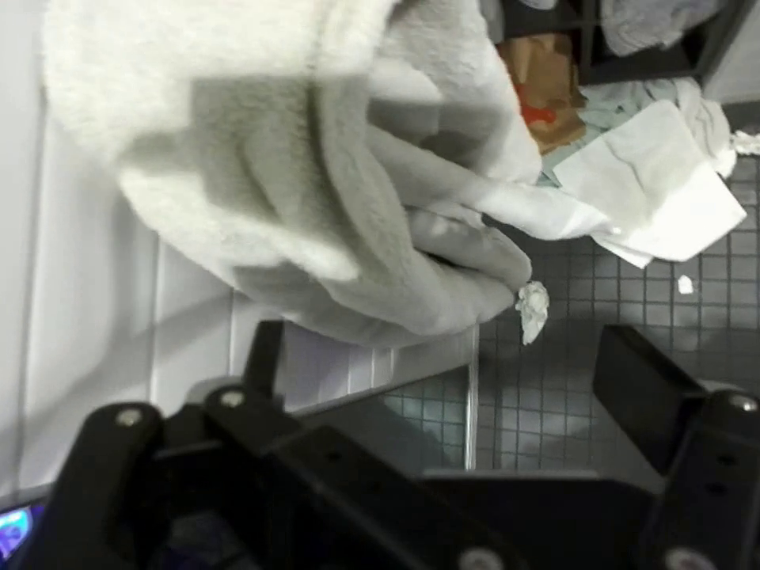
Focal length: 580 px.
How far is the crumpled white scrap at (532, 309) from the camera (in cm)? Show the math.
Physical size ≈ 15.5 cm
Opposite edges: (532, 281), (532, 343)
Size in pixels = 343 - 281 = 62 px
Distance from the camera = focal length × physical size / size in pixels = 580 × 15.5 / 62 = 145.0 cm
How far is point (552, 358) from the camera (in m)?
1.427
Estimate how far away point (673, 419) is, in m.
0.127
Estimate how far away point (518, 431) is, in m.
1.449
